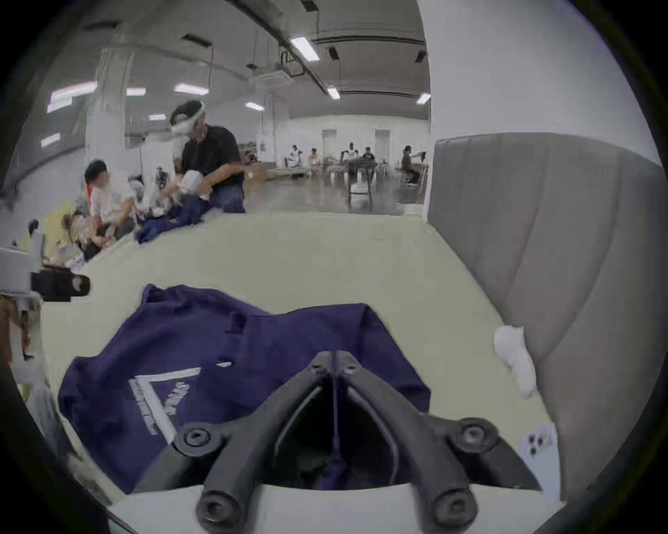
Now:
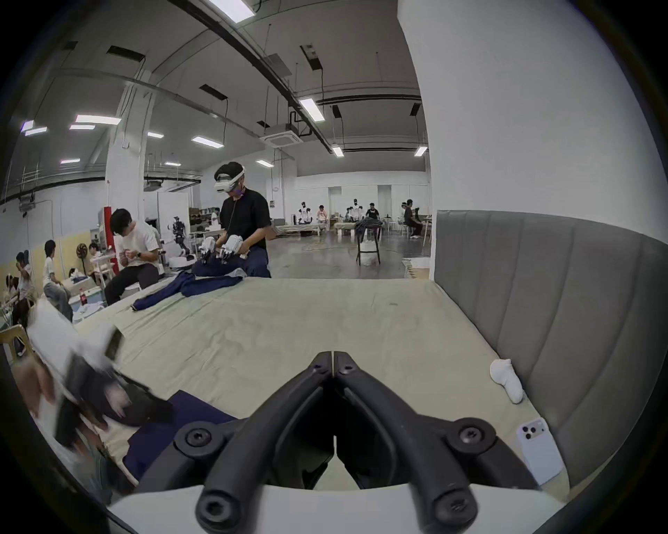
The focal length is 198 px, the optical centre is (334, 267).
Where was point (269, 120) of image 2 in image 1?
[258, 62]
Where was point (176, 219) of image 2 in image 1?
[159, 169]
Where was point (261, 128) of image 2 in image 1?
[249, 71]
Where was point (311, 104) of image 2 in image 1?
[304, 43]
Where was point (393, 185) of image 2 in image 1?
[391, 130]
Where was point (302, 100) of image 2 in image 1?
[293, 40]
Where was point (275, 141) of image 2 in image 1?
[264, 82]
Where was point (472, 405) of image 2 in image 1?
[468, 394]
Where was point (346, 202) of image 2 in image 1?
[341, 146]
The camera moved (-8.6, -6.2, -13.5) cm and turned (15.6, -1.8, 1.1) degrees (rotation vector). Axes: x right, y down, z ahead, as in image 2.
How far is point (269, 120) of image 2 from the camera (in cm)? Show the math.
Same point in image 1: (258, 62)
Lens distortion: too large to triangulate
Depth ~ 665.9 cm
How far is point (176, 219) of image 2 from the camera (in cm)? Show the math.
Same point in image 1: (159, 169)
Lens distortion: too large to triangulate
Depth ~ 332.4 cm
